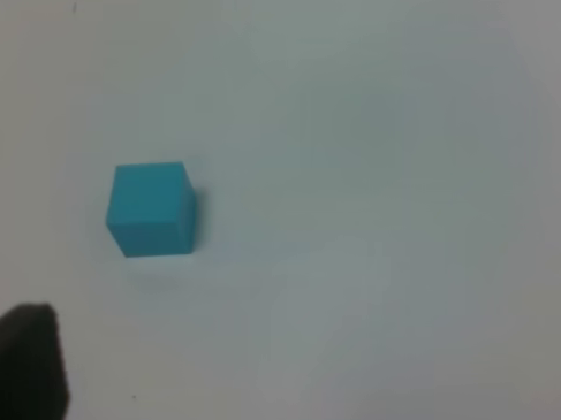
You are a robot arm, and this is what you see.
How far from the tips of my gripper is the cyan-blue cube (inches)?
11.2 in
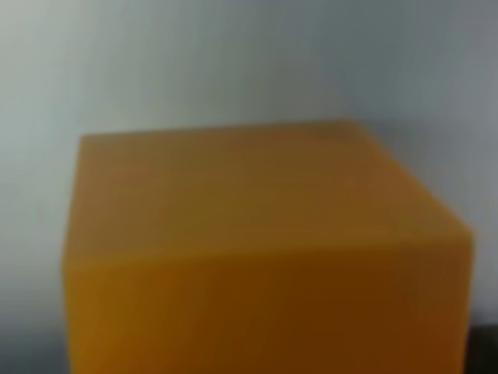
How far from the tips of my gripper is the orange cube (inches)?
1.5 in
